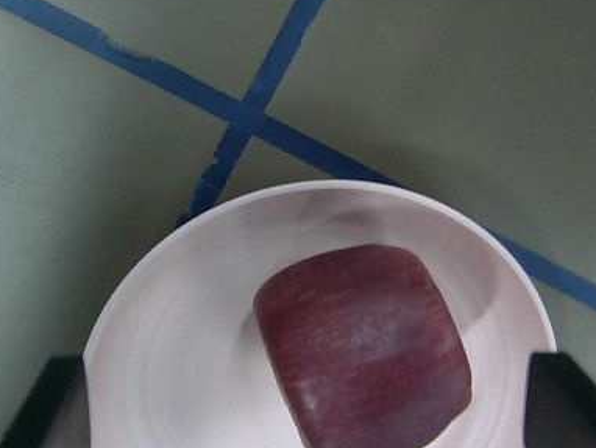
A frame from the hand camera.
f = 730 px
Query: how far ahead along the gripper direction is the dark red apple
Give it in metres.
Result: 0.079 m
Query: With a tolerance of 0.041 m, is the gripper pointed at the dark red apple? True or false?
Result: True
